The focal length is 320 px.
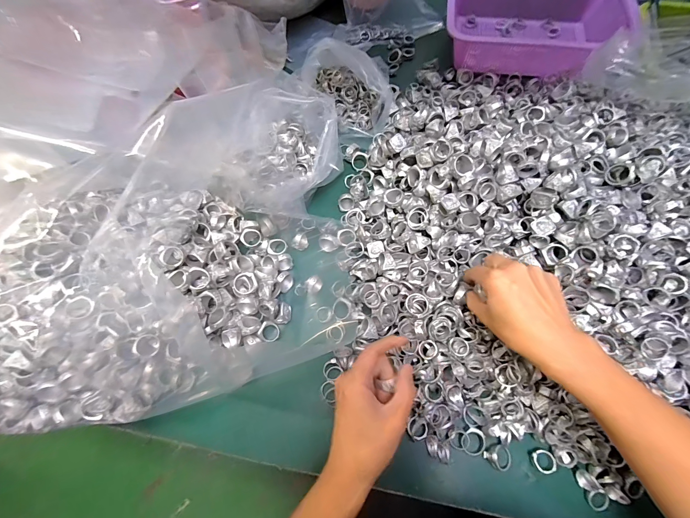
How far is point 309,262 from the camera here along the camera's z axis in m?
0.448

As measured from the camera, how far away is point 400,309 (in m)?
0.381

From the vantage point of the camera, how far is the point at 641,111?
1.573 feet

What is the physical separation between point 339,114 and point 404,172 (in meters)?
0.176

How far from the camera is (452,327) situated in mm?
360

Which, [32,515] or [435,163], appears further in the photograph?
[32,515]

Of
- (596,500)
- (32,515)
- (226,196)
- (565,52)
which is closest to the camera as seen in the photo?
(596,500)

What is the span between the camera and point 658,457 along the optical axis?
239 millimetres

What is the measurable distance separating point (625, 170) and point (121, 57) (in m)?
0.642

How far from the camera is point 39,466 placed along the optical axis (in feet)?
3.095

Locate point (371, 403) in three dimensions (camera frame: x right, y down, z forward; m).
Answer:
(0.022, 0.120, 0.265)

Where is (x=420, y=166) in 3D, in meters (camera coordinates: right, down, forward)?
(0.096, -0.118, 0.410)

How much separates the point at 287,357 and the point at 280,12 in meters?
0.626

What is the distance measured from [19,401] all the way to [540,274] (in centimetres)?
55.3

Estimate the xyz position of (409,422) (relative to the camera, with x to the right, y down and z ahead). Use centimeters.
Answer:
(7.0, 17.7, 34.7)

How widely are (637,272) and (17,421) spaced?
0.676 metres

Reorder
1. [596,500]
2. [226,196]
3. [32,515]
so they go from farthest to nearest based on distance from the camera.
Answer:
[32,515] > [226,196] > [596,500]

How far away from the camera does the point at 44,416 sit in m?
0.336

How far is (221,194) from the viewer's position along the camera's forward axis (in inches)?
18.38

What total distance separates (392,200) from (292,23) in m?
0.474

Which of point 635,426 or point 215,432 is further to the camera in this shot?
point 215,432

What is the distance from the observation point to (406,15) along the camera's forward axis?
602mm

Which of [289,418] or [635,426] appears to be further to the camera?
[289,418]
